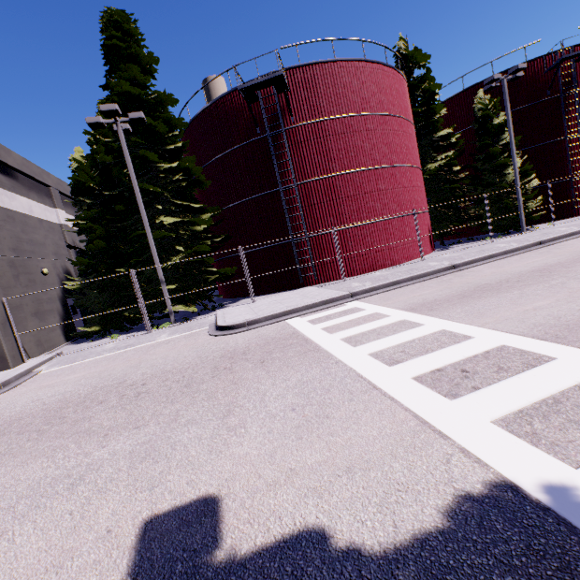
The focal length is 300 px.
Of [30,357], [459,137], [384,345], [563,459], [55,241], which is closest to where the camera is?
[563,459]

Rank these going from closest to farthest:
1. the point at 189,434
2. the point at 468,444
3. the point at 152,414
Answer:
1. the point at 468,444
2. the point at 189,434
3. the point at 152,414

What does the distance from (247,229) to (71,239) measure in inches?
503

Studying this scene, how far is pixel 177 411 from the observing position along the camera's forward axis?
5.48 metres

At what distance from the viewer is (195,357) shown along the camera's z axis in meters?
8.76

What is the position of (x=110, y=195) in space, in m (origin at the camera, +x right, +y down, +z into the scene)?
(-10.53, -5.54, 17.64)

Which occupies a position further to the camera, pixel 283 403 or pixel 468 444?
pixel 283 403

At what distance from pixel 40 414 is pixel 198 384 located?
390cm

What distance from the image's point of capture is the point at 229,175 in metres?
18.9

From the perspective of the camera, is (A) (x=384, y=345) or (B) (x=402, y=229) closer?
(A) (x=384, y=345)

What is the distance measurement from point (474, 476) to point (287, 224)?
52.3ft

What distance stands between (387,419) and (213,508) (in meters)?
2.24

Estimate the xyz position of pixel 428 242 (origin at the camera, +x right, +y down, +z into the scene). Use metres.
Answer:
(9.87, -3.36, 21.22)

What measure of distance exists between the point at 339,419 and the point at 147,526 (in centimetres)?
243

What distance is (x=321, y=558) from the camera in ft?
7.59

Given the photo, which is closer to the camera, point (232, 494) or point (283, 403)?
point (232, 494)

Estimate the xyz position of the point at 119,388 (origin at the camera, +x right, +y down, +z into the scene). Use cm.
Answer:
(-429, 248, 754)

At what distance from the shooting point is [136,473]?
3.91 metres

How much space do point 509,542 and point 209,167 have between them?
21.4 m

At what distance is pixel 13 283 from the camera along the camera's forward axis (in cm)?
1423

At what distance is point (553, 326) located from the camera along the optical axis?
536 centimetres

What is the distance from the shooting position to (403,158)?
19332mm

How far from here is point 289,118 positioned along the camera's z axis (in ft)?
55.9
